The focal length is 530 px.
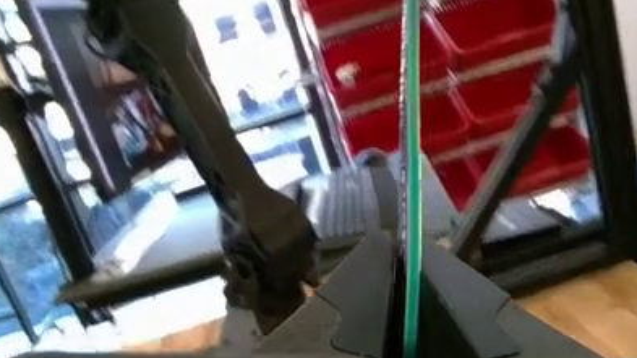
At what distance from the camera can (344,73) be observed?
2.259m

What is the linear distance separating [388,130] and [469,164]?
1.271 ft

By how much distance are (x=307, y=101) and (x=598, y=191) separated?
2.376 m

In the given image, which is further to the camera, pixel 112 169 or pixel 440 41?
pixel 440 41

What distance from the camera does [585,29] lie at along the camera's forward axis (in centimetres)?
44.8

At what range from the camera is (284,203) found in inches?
20.45

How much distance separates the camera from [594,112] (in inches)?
18.46

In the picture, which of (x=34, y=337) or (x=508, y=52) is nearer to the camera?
(x=508, y=52)

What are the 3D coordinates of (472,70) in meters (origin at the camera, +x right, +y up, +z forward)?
(0.666, 0.469, 2.218)

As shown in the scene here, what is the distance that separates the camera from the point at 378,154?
1.425m

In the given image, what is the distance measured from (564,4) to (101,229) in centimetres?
104.7

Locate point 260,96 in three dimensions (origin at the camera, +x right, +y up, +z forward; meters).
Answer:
(-0.307, 0.443, 2.813)

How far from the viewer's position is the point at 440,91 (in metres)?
2.253

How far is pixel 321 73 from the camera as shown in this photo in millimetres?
2290

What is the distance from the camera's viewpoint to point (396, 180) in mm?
1174

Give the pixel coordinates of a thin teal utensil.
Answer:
(410, 112)

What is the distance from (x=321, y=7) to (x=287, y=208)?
1.844 meters

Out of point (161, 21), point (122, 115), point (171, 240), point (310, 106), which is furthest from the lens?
point (310, 106)
